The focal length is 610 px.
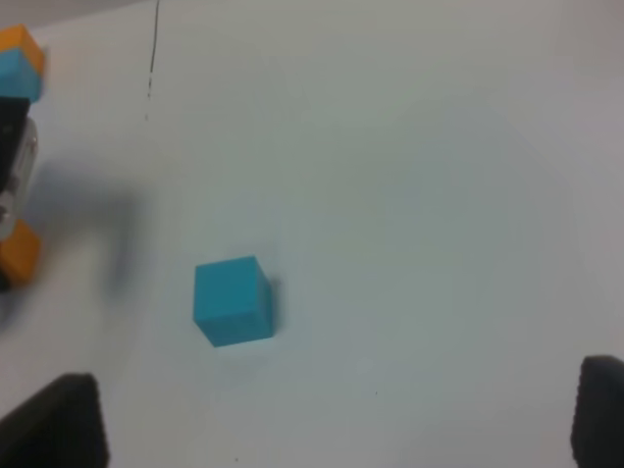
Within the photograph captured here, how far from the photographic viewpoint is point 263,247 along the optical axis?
466 mm

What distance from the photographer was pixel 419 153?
1.630 ft

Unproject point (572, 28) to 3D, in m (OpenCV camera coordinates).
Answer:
(0.234, -0.185, 0.561)

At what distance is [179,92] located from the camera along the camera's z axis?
0.60 m

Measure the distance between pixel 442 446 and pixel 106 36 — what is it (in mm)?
559

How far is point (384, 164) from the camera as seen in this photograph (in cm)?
49.6

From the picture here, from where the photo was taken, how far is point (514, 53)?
1.813ft

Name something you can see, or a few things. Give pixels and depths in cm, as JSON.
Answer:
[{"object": "template", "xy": [11, 60], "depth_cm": 61.5}]

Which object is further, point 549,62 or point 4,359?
point 549,62

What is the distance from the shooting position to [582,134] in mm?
479

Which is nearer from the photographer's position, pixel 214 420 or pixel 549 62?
pixel 214 420

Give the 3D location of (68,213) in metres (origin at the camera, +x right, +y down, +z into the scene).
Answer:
(-0.205, -0.017, 0.521)

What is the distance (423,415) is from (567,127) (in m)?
0.26

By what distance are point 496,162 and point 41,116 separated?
0.43 metres

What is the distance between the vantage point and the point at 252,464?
0.37m

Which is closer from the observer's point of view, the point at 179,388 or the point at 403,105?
the point at 179,388

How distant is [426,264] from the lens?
43.1 cm

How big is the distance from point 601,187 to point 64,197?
430mm
